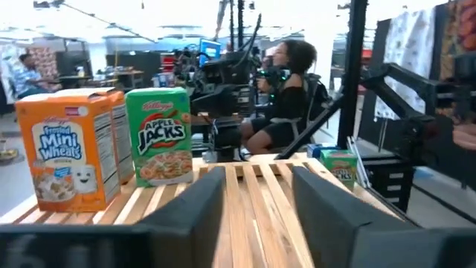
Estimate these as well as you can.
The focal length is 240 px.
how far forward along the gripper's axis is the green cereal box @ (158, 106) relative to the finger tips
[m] 0.192m
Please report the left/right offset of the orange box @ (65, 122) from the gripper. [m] Left by 0.185m
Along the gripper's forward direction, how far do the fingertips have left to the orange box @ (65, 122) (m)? 0.131m
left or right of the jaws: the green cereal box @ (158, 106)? Left
